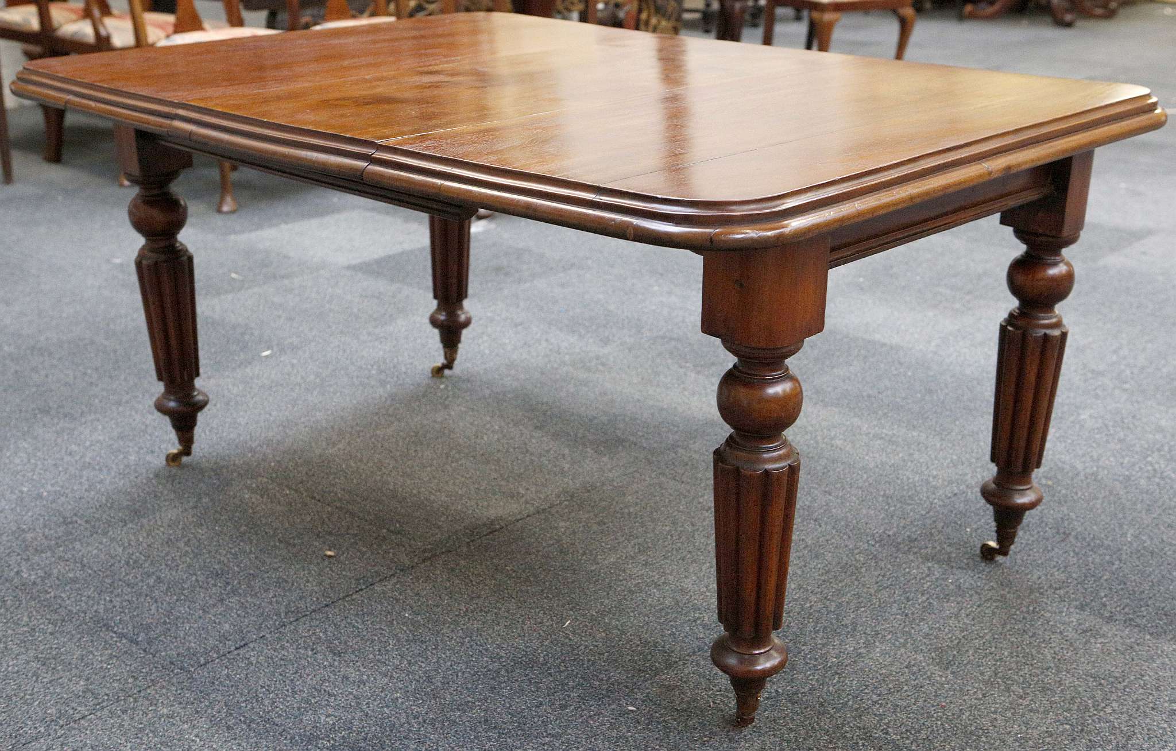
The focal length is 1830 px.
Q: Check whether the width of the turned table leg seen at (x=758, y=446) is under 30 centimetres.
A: yes
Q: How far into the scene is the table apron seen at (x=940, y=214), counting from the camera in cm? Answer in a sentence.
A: The table apron seen at (x=940, y=214) lies at roughly 256 centimetres from the camera.
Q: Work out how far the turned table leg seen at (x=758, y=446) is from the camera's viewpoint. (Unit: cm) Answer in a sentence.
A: The turned table leg seen at (x=758, y=446) appears at a camera distance of 246 centimetres.
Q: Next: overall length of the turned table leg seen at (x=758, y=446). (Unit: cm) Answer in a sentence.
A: The longest side of the turned table leg seen at (x=758, y=446) is approximately 63 centimetres.
